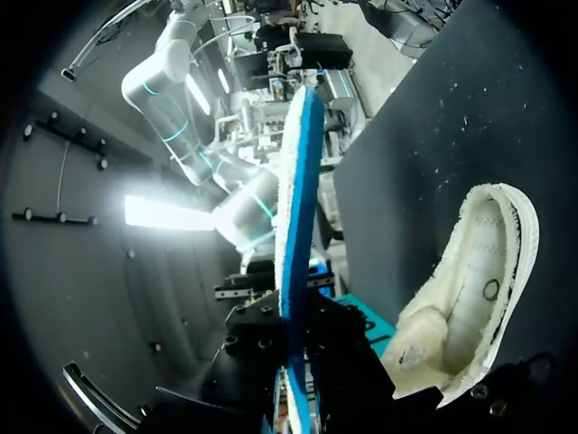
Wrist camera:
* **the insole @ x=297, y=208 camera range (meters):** 0.072
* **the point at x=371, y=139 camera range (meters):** 0.324
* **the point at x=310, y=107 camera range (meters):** 0.068
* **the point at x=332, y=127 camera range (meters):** 2.078
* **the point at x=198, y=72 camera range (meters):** 3.280
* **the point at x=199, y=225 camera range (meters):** 3.139
